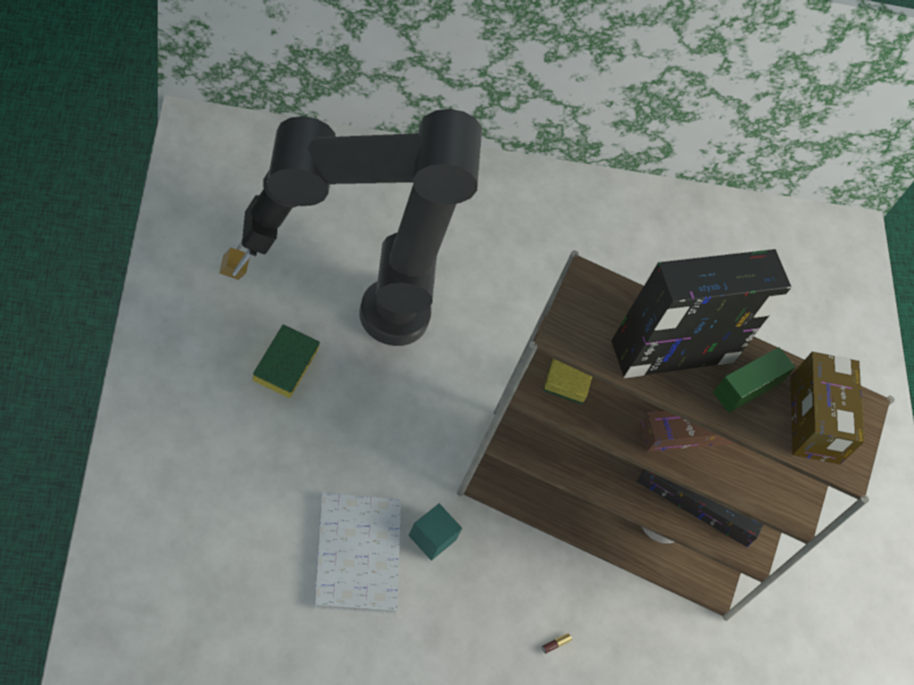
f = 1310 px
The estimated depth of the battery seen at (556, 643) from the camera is 2.10 metres.
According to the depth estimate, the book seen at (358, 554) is 2.10 metres from the camera.
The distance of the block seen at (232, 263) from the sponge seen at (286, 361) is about 0.19 metres.
